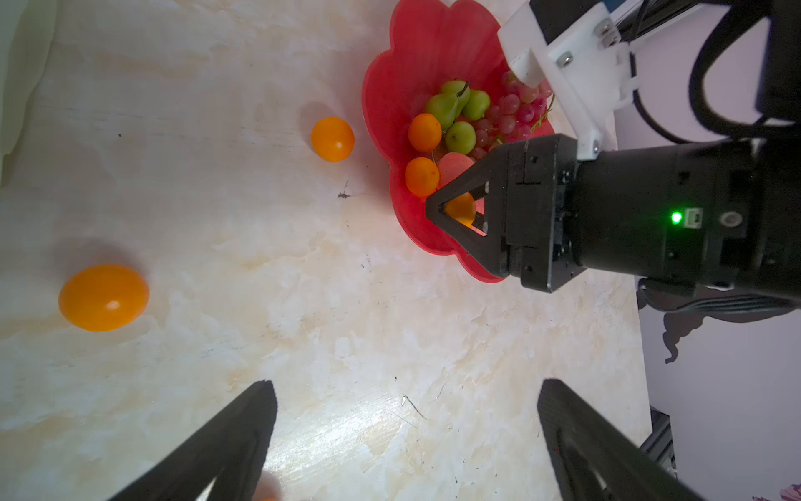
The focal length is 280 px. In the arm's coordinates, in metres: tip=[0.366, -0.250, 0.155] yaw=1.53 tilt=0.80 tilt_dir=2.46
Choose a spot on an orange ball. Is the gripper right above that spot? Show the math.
Orange ball: at (104, 296)
Spot straight below the gripper: (304, 335)
Error right in the image ≈ -0.104 m
Error up in the image ≈ 0.031 m
Image right, in the arm's axes = (cos(yaw), sin(yaw)) = (cos(1.53), sin(1.53)) = (0.041, 0.999)
Image up, in the arm's axes = (-sin(yaw), cos(yaw)) = (-0.999, 0.041)
Move = error right * image right + error up * image up = -0.104 * (0.041, 0.999) + 0.031 * (-0.999, 0.041) = (-0.035, -0.103) m
Target = tip + move = (0.366, -0.250) + (-0.035, -0.103) = (0.331, -0.353) m
Length of the move = sqrt((-0.035)^2 + (-0.103)^2) = 0.109 m
Lined up (within 0.02 m)? 0.109 >= 0.02, so no
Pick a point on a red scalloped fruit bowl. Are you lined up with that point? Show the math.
Red scalloped fruit bowl: at (443, 40)
Spot straight below the gripper: (304, 335)
Error right in the image ≈ 0.112 m
Error up in the image ≈ 0.256 m
Image right, in the arm's axes = (cos(yaw), sin(yaw)) = (cos(1.53), sin(1.53)) = (0.041, 0.999)
Image up, in the arm's axes = (-sin(yaw), cos(yaw)) = (-0.999, 0.041)
Move = error right * image right + error up * image up = 0.112 * (0.041, 0.999) + 0.256 * (-0.999, 0.041) = (-0.251, 0.122) m
Target = tip + move = (0.366, -0.250) + (-0.251, 0.122) = (0.115, -0.128) m
Length of the move = sqrt((-0.251)^2 + 0.122^2) = 0.279 m
Lined up (within 0.02 m)? 0.279 >= 0.02, so no
